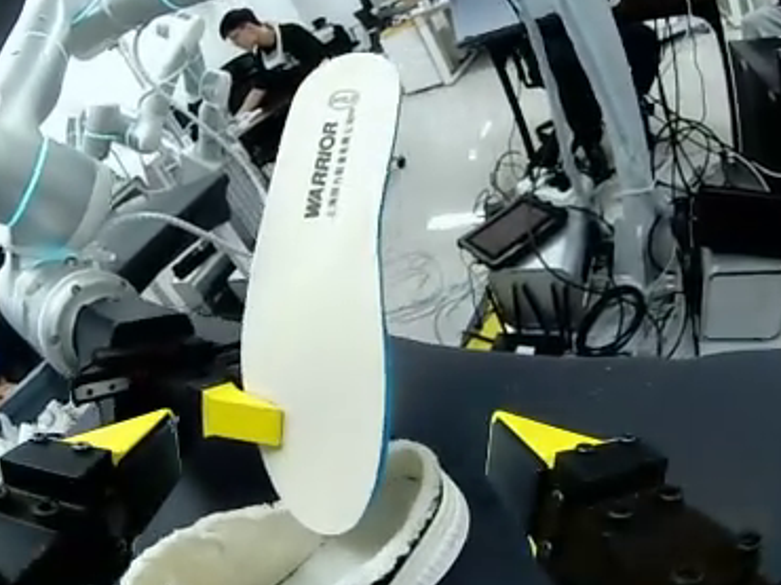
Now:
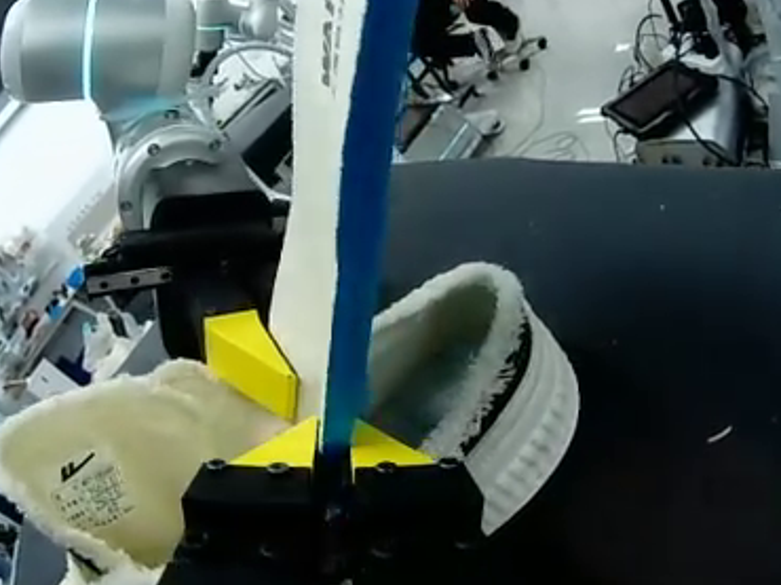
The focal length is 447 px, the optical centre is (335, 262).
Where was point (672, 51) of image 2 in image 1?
[528, 185]
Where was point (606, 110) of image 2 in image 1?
[462, 241]
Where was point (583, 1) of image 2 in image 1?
[444, 119]
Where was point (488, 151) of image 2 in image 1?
hidden
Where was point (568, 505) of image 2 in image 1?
[470, 571]
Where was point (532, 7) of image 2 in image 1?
hidden
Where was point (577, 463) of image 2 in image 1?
[470, 548]
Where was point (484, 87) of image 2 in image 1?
hidden
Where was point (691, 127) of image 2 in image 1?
[540, 257]
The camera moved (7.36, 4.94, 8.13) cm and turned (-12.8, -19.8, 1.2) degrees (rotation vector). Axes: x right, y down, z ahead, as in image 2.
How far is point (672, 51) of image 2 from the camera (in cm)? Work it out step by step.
Same point in image 1: (528, 185)
Lens distortion: too large to triangulate
Depth ≈ 79.0 cm
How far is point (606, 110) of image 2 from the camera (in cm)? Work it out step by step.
Same point in image 1: (462, 241)
Lens distortion: too large to triangulate
Depth ≈ 85.5 cm
